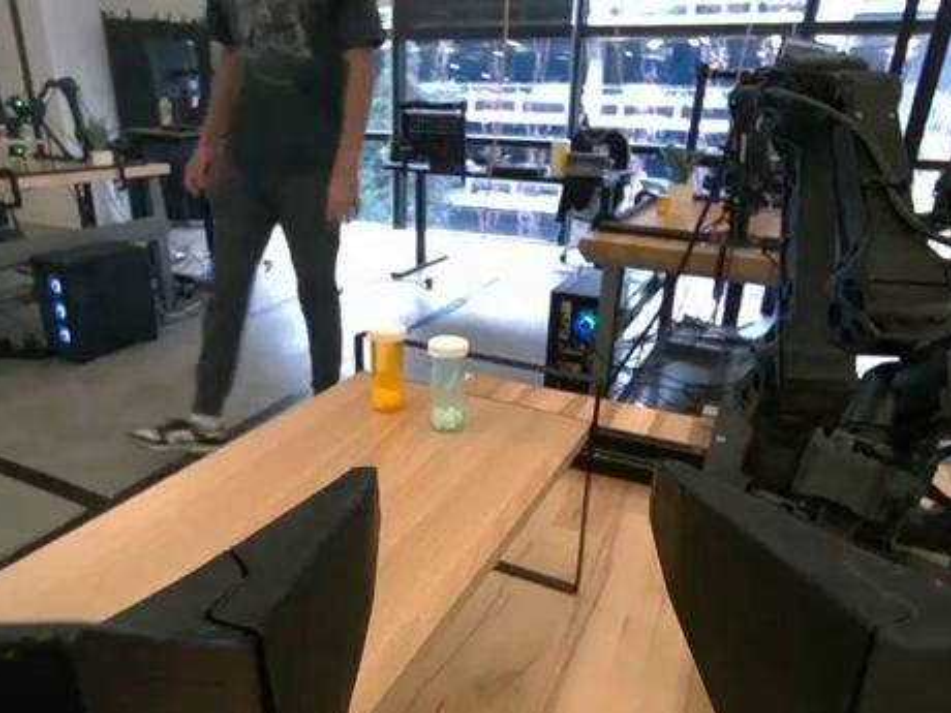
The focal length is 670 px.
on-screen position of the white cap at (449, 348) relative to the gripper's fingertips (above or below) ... above
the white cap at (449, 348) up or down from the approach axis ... down
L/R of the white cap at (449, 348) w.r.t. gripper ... left
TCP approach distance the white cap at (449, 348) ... 317 mm
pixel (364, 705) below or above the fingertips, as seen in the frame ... below
